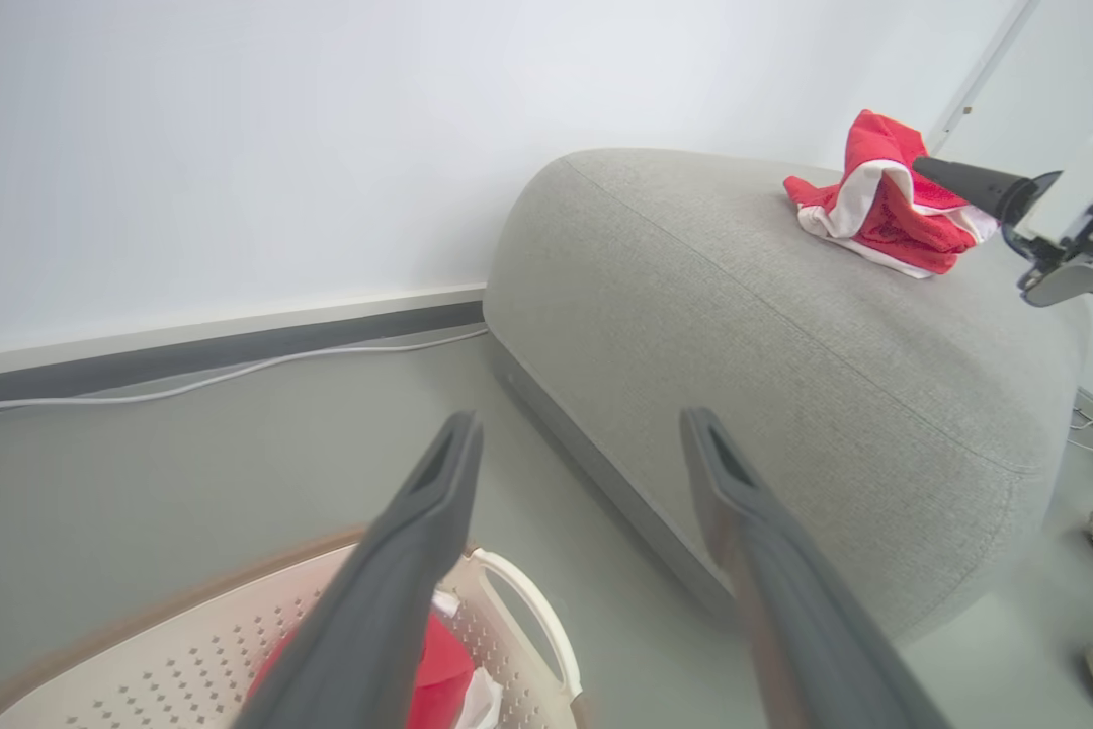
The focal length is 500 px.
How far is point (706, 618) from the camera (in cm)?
55.2
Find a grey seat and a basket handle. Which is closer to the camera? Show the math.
Grey seat: at (753, 325), depth: about 39.0 cm
Basket handle: at (538, 627), depth: about 31.4 cm
Depths: 31.4 < 39.0
Answer: basket handle
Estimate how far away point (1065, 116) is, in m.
1.138
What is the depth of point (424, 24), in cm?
48.9
